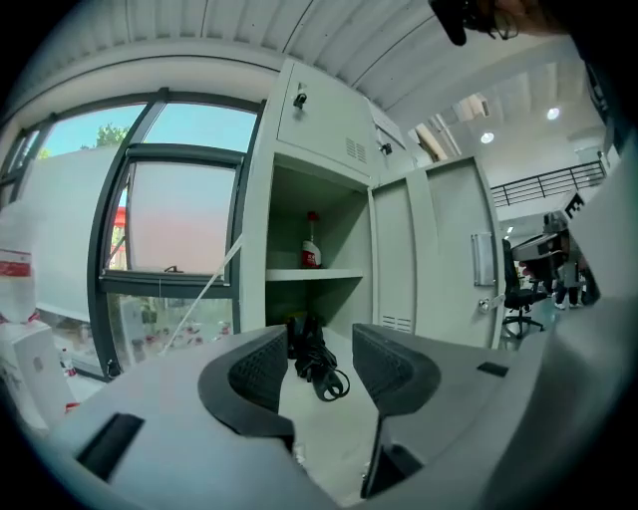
The red-topped bottle at (311, 244) sits 57.2 cm from the camera.
The camera is separated from the surface at (263, 154) by 23.7 cm.
Seen from the camera, the surface at (395, 301) lies at a depth of 30.6 cm.
